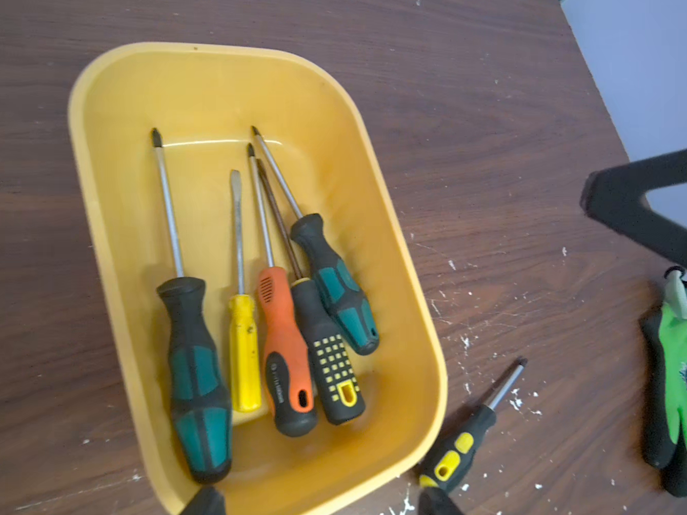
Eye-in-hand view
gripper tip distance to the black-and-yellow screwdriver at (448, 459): 18.7 centimeters
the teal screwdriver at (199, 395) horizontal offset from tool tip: left: 6.3 centimeters
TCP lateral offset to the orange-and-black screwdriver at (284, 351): left: 2.0 centimeters
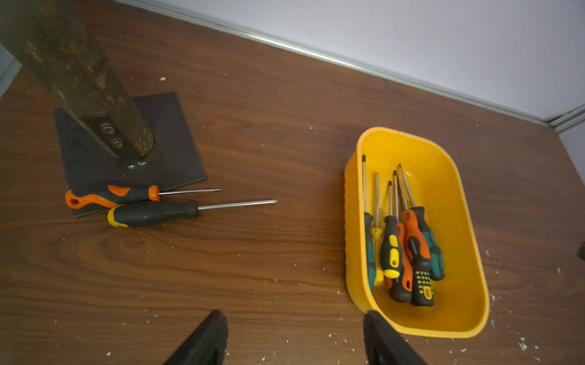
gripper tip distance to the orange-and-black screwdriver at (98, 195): 24.6 centimeters
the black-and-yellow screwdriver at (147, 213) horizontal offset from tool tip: left: 16.2 centimeters
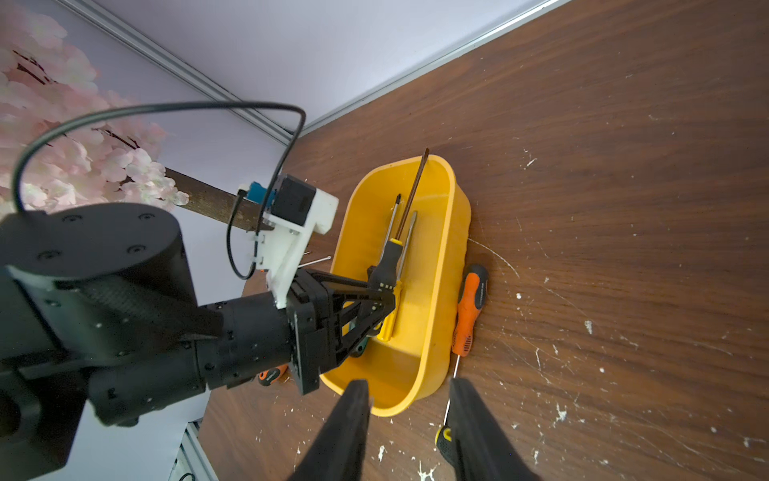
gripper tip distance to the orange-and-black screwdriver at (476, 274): 18.9 centimeters
